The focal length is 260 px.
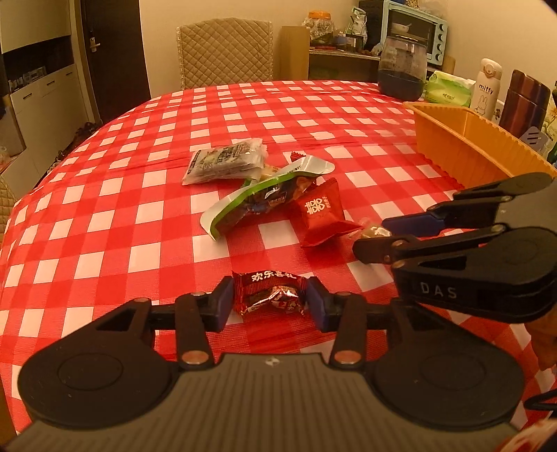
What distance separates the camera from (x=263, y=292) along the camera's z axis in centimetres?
14.6

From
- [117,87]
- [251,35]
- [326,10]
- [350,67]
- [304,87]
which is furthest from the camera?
[117,87]

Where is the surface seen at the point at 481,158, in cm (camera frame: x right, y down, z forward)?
(23.3, -6.7, 21.1)

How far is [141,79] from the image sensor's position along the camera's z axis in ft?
7.55

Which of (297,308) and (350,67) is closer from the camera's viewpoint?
(297,308)

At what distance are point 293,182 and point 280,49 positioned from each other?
51.18 inches

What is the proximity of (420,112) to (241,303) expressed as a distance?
307mm

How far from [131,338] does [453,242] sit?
141mm

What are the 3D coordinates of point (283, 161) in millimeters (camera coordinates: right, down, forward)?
(14, -66, 290)

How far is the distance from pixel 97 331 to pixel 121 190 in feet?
0.75

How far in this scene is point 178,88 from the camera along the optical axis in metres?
1.21

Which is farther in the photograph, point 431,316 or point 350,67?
point 350,67

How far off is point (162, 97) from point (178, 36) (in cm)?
60.3

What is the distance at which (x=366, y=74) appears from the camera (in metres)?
1.32

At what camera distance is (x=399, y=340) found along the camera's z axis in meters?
0.07

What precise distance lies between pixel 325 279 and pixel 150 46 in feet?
4.70

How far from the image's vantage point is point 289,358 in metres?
0.06

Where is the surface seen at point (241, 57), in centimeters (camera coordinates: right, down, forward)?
(-13.2, -72.9, 100.0)

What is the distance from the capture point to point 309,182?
0.687ft

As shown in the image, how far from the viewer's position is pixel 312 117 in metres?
0.40

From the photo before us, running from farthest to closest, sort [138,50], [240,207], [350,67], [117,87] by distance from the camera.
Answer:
[117,87]
[138,50]
[350,67]
[240,207]

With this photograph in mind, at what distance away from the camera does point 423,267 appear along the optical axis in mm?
102

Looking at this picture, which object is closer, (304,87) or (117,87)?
(304,87)
